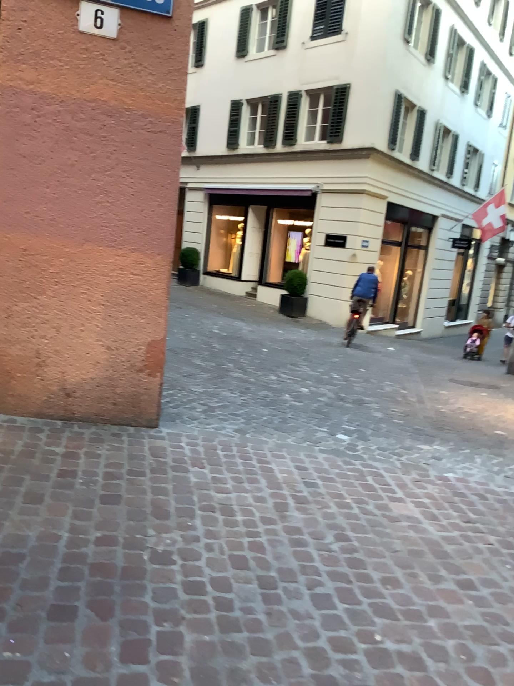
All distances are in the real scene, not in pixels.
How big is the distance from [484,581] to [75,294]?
251 cm

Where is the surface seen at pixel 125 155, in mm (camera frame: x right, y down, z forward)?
(-734, -1013, 3207)

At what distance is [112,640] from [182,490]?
1.05 metres

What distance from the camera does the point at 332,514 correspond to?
2756 mm

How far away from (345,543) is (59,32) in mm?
2916

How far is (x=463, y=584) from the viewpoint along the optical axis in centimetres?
232

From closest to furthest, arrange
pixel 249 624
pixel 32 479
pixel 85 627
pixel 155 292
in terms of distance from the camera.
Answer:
pixel 85 627
pixel 249 624
pixel 32 479
pixel 155 292

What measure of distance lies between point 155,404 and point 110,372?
37 centimetres

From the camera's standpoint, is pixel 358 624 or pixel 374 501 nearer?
pixel 358 624

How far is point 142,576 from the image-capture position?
6.62 ft

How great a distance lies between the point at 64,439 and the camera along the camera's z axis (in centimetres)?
307

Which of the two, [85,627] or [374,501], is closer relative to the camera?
[85,627]

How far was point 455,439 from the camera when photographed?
4.41m

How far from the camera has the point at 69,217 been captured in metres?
3.18

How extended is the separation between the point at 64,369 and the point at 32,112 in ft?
4.64

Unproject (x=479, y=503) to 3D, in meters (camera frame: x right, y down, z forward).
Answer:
(1.24, 0.93, 3.15)

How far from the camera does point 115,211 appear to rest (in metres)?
3.25

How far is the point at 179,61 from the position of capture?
3.14 metres

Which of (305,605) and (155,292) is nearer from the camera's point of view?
(305,605)

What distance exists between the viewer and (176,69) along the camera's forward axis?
3.15m

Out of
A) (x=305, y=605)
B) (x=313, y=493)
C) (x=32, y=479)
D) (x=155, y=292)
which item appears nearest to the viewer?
(x=305, y=605)

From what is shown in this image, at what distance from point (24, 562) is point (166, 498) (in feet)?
2.45

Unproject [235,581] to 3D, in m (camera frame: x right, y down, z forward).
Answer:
(-0.08, 0.90, 2.09)
